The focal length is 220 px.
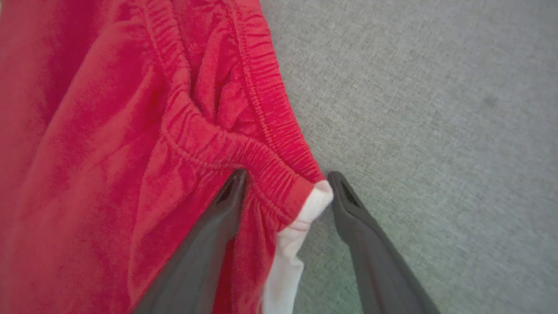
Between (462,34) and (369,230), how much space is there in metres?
0.115

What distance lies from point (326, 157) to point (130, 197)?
0.099 m

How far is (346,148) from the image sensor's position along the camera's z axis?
10.1 centimetres

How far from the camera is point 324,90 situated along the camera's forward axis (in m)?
0.106

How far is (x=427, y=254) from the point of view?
0.301 feet

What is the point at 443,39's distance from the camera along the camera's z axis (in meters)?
0.108

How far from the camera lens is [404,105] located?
10.2 cm

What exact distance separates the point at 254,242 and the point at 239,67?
0.280ft

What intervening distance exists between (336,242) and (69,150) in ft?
0.464

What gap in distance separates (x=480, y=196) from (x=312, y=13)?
0.394ft

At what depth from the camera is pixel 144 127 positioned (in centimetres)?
11.3

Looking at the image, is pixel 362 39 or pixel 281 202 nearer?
pixel 281 202

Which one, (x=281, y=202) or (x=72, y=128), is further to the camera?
(x=72, y=128)

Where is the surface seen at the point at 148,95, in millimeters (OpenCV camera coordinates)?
(-70, -32, 114)

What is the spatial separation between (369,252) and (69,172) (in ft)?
0.478

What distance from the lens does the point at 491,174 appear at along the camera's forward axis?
0.096m

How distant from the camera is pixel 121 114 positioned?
112 millimetres

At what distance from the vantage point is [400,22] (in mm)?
111

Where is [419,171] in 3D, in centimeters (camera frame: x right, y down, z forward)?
(6.3, 0.7, 9.7)

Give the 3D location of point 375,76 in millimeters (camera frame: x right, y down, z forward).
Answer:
(47, -39, 106)
